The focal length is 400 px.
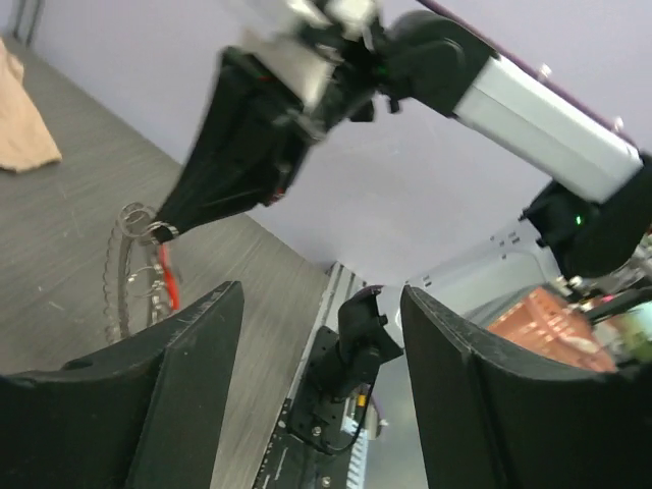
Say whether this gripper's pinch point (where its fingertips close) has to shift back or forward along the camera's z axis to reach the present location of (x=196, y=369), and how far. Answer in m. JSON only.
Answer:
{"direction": "back", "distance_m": 0.053}

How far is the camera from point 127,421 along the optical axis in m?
0.064

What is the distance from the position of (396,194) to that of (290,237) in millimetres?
225

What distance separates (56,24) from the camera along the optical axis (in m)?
0.714

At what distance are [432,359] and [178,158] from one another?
733 millimetres

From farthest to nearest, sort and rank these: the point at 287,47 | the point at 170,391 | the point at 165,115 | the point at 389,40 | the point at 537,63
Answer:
the point at 165,115
the point at 537,63
the point at 389,40
the point at 287,47
the point at 170,391

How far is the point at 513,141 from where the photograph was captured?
1.086ft

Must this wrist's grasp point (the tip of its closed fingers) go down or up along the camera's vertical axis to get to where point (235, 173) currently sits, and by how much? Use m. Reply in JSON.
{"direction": "up", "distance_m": 0.063}

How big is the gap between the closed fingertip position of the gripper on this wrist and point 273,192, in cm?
15.9

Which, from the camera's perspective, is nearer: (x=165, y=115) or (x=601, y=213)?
(x=601, y=213)

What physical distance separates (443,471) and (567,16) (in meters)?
0.689

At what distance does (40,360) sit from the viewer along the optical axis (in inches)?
14.12

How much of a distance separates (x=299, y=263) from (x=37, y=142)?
1.420ft

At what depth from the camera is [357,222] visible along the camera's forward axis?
782 mm

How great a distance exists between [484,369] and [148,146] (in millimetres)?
749

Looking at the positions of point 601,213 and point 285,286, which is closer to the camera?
point 601,213

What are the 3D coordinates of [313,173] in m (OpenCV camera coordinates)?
(-0.024, -0.136, 0.750)

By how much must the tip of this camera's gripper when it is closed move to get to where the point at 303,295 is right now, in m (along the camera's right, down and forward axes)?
(-0.037, 0.067, 0.527)

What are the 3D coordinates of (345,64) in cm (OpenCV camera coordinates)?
(1.4, -13.3, 29.1)

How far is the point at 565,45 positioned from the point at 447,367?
2.212ft

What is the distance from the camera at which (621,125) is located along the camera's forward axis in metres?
0.617

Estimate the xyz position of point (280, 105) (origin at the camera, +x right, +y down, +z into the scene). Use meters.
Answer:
(-0.027, -0.083, 0.233)

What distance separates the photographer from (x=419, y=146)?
69.6cm

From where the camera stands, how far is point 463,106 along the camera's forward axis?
30.7cm

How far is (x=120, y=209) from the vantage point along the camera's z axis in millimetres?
554

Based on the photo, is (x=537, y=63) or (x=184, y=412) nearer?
(x=184, y=412)

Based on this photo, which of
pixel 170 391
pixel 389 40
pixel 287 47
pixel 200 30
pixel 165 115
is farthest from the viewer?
pixel 165 115
